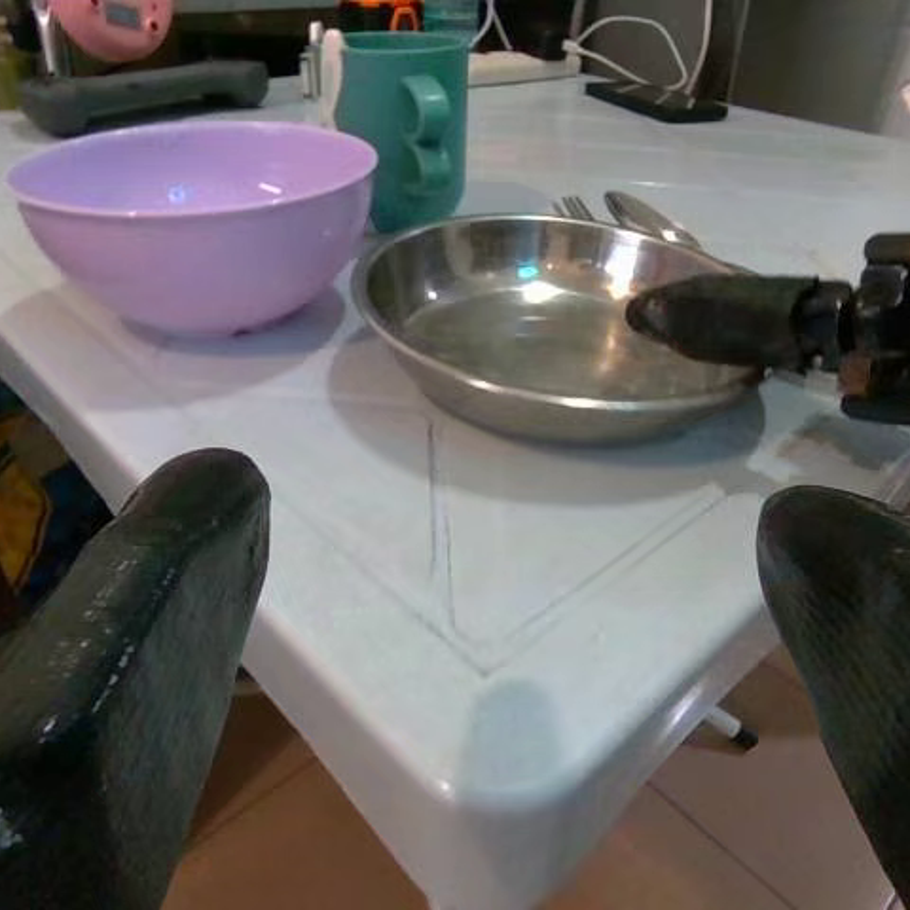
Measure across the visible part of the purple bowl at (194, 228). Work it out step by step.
Physical size ~ 12.1 cm
Edge pixels: (29, 228), (363, 228)
Size in pixels = 363 - 29 = 334 px
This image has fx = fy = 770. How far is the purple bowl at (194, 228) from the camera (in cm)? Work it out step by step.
Distance from the camera = focal length * physical size / size in pixels = 770 * 12.1 / 334 = 27.9 cm
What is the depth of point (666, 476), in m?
0.25
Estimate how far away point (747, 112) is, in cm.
78.7
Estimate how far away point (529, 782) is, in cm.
16.2
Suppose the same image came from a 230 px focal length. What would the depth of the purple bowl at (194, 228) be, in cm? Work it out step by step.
Distance from the camera = focal length * physical size / size in pixels = 230 * 12.1 / 334 = 8.3 cm
